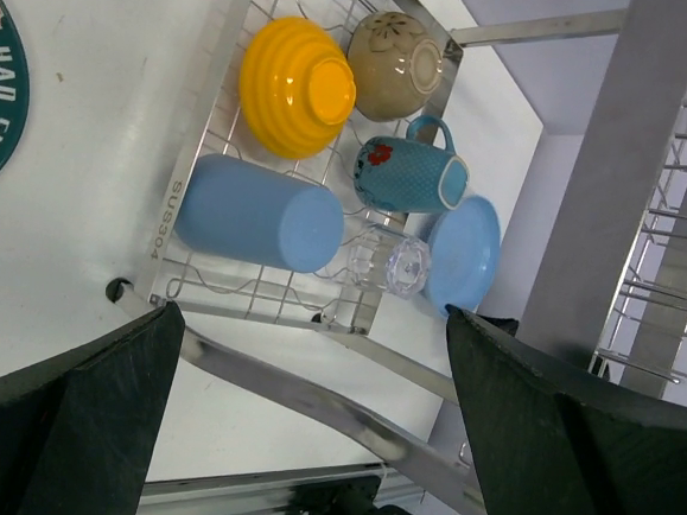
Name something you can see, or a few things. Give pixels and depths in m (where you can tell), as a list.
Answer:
- teal-and-white mug (411, 175): 0.467 m
- blue cup (260, 220): 0.308 m
- beige bowl (395, 65): 0.449 m
- clear glass (388, 262)
- yellow-orange bowl (298, 86): 0.387 m

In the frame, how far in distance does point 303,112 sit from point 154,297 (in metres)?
0.199

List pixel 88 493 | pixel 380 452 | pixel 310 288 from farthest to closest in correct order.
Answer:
pixel 310 288 > pixel 380 452 > pixel 88 493

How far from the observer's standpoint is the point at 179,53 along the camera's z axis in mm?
400

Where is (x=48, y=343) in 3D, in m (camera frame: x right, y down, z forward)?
(-0.248, 0.072, 0.380)

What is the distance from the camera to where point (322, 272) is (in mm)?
589

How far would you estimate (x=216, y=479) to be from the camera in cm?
54.8

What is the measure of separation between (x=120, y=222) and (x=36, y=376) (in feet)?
1.129

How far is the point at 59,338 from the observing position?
0.386 meters

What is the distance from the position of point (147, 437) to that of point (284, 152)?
0.341m

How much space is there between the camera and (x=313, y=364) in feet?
2.032

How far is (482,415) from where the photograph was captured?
0.117 m

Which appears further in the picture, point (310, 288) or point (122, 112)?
point (310, 288)

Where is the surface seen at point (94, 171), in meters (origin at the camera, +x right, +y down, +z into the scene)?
(-0.205, -0.071, 0.375)

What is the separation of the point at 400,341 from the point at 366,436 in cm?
49.3

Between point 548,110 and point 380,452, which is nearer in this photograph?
point 380,452

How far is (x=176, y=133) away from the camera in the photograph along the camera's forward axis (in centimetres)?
41.5

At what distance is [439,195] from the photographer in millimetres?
458
